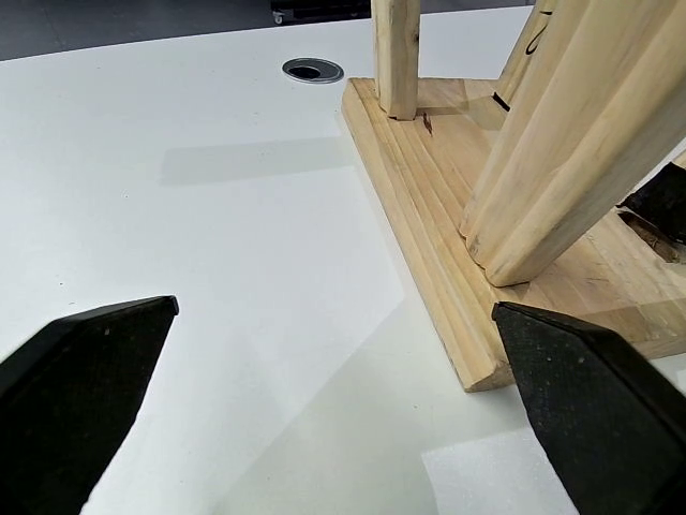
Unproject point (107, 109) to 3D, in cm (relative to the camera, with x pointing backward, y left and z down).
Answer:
(-24.2, 17.5, -12.8)

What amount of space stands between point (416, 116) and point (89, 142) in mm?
218

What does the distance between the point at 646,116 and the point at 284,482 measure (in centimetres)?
13.7

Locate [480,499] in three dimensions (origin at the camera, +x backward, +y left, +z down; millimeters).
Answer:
(-110, -47, 73)

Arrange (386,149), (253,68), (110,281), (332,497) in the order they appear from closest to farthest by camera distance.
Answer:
(332,497) → (110,281) → (386,149) → (253,68)

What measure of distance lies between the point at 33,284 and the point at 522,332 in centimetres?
19.7

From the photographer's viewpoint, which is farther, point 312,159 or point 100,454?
point 312,159

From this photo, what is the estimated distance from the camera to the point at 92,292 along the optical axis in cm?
14.7

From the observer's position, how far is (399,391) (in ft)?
0.43

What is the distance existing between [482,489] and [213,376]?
0.10m

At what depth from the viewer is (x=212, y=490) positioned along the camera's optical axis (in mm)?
105

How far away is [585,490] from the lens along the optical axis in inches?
2.44

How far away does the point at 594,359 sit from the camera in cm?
6.1

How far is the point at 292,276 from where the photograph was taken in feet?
0.53

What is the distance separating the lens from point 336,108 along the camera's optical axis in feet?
0.90

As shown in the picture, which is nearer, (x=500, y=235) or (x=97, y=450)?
(x=97, y=450)

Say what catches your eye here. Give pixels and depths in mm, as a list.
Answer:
- seat board (428, 204): 162 mm

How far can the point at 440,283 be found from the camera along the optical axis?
5.49 inches
